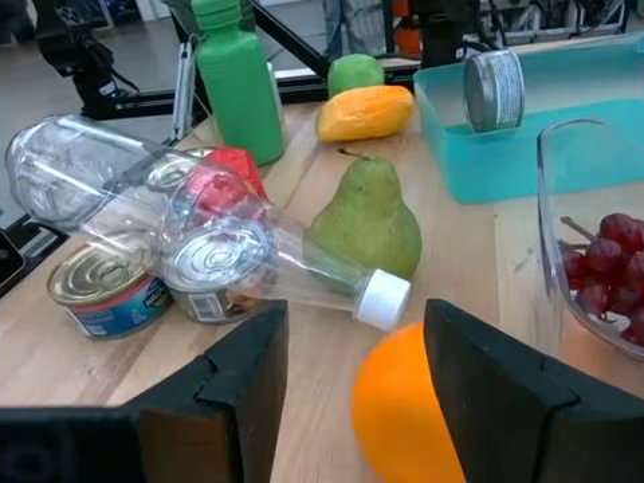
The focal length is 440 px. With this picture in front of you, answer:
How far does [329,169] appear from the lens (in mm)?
477

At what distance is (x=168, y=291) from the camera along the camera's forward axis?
0.33 metres

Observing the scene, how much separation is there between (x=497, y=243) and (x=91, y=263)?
1.035 ft

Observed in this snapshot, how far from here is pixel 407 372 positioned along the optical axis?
0.18 metres

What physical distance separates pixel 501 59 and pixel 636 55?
251 mm

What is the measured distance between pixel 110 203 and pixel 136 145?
4.4 cm

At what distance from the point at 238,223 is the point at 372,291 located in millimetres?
98

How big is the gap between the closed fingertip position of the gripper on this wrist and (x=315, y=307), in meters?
0.21

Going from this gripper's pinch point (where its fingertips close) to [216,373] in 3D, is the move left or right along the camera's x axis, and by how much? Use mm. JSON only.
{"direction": "left", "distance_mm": 25}

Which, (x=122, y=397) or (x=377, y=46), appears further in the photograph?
(x=377, y=46)

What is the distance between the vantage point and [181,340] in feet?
1.01

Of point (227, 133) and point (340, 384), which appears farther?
point (227, 133)

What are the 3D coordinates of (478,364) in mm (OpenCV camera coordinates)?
(27, 22, 77)

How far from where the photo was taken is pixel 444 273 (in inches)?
12.69

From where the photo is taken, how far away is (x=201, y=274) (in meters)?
0.28

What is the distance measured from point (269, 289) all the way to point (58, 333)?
7.49 inches

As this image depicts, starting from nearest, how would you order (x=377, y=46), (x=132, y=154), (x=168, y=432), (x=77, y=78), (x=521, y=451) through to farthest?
(x=168, y=432), (x=521, y=451), (x=132, y=154), (x=77, y=78), (x=377, y=46)

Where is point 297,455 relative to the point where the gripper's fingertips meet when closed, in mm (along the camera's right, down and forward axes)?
(-22, 93, 118)

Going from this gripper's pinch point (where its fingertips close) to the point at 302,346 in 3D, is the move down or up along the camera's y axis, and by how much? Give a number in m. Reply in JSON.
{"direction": "down", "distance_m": 0.050}

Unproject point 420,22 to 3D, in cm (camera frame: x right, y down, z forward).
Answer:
(12.5, -27.9, 55.4)

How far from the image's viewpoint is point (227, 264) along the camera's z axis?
0.27m

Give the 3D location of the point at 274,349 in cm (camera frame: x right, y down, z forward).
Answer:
(-0.9, 2.1, 8.3)

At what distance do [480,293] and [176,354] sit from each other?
0.21m

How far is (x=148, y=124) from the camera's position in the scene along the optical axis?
76.0 cm

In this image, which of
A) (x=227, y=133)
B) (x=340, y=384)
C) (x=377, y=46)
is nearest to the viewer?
(x=340, y=384)

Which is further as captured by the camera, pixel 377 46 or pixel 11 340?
pixel 377 46

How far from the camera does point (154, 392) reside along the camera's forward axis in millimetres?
62
